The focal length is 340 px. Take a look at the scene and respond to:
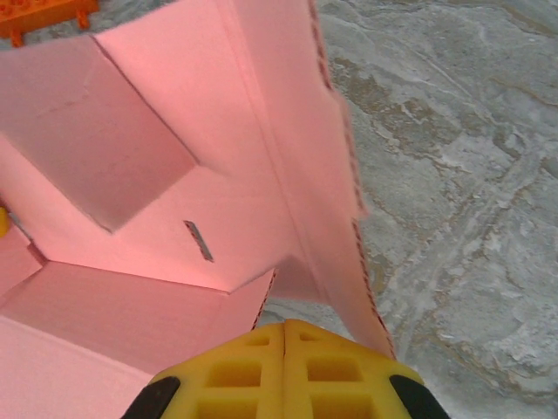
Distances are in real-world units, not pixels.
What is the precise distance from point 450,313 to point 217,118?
248mm

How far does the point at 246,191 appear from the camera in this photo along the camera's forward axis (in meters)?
0.101

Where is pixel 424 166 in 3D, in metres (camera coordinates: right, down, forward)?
(0.115, -0.035, 0.272)

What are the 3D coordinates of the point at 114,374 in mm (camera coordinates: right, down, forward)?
(-66, 66, 135)

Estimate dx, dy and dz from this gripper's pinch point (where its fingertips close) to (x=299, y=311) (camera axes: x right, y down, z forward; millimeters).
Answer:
(14, 44, 175)

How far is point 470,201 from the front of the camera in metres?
0.266

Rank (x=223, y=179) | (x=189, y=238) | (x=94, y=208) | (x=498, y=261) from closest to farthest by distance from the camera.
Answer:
1. (x=94, y=208)
2. (x=223, y=179)
3. (x=189, y=238)
4. (x=498, y=261)

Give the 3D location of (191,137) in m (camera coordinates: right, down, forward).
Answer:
(-0.025, -0.020, 0.096)

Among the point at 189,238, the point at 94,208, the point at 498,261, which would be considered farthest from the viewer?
the point at 498,261

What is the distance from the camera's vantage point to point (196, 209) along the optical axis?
0.381ft

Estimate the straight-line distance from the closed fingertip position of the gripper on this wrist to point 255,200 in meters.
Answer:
0.040

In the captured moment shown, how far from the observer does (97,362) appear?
0.141 meters

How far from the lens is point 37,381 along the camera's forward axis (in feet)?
0.507

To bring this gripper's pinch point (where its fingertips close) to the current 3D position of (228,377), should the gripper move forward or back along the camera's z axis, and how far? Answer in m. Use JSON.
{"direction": "back", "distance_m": 0.020}

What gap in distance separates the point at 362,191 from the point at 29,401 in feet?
0.781

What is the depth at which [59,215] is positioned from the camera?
0.167 meters

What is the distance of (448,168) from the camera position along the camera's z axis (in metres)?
0.270

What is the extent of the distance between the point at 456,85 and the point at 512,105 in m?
0.046

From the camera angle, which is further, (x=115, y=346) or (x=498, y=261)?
(x=498, y=261)

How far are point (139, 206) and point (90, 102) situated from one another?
2.9 centimetres

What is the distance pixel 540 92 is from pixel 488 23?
0.071 m

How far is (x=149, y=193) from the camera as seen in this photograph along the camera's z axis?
89 mm

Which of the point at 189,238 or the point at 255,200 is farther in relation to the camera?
the point at 189,238

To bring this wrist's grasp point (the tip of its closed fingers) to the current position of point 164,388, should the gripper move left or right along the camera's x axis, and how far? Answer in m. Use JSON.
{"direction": "left", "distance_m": 0.022}

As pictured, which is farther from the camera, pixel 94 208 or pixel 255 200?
pixel 255 200

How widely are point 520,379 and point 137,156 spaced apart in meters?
0.304

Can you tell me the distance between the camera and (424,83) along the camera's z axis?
0.914ft
